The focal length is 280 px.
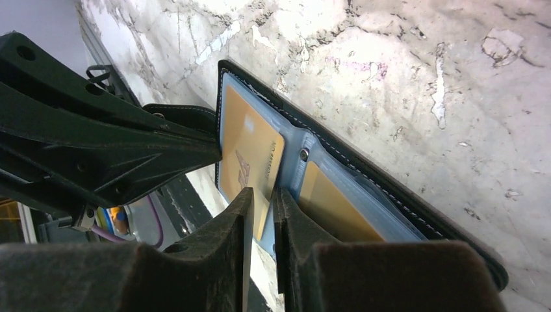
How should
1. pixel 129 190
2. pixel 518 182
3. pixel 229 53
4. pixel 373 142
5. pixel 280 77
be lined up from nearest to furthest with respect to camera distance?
1. pixel 518 182
2. pixel 373 142
3. pixel 280 77
4. pixel 229 53
5. pixel 129 190

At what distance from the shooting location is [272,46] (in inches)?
5.14

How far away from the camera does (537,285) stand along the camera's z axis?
7.5 cm

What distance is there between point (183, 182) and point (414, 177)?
256 mm

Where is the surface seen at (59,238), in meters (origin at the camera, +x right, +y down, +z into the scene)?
(-1.379, 0.511, 1.758)

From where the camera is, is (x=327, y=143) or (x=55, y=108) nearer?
(x=327, y=143)

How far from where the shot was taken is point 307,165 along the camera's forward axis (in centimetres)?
12.2

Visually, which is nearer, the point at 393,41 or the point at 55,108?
the point at 393,41

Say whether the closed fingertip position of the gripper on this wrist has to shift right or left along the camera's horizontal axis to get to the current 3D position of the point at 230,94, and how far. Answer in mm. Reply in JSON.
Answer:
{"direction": "left", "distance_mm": 20}

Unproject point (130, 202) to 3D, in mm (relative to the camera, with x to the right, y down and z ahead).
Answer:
(-100, 30, 190)

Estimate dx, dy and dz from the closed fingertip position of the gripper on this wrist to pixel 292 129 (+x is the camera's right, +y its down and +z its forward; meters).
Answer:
(0.013, -0.031, -0.025)

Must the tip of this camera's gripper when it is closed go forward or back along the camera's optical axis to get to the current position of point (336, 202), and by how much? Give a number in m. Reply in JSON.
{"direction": "back", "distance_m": 0.038}

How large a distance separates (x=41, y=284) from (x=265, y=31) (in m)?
0.126

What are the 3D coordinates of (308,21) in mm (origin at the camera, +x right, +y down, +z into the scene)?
(12, -54, 110)

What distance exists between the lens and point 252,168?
15.8cm

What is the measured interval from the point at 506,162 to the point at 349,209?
0.050 meters

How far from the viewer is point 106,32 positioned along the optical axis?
1.269 feet

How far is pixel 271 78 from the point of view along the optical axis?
13.8 centimetres

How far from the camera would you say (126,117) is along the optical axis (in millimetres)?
163

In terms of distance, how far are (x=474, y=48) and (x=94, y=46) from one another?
0.583 m

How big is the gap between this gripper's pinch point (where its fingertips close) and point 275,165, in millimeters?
19

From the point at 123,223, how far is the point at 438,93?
0.860 meters

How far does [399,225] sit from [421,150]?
0.025 meters

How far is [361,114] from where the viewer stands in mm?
103

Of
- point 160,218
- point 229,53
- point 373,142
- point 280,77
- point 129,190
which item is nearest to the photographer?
point 373,142

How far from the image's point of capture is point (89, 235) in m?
1.727

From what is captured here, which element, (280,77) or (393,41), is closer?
(393,41)
